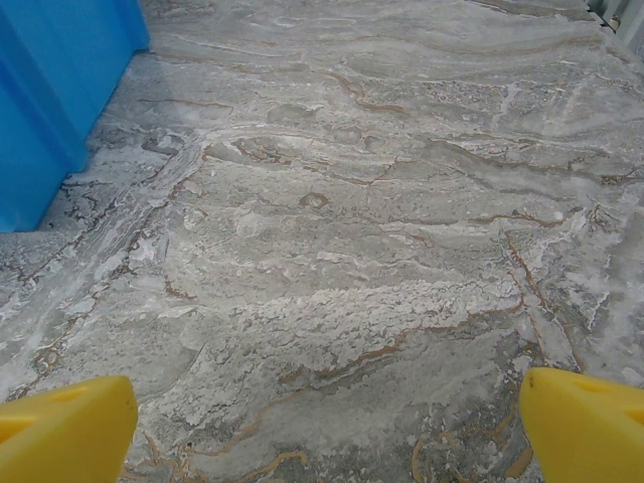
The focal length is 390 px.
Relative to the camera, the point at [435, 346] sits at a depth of 15.7cm.
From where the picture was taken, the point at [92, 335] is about 16.3cm away.
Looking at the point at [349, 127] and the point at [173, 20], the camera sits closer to the point at [349, 127].
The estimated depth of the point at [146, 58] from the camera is 29.9cm.
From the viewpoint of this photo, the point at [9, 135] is 17.5cm away.
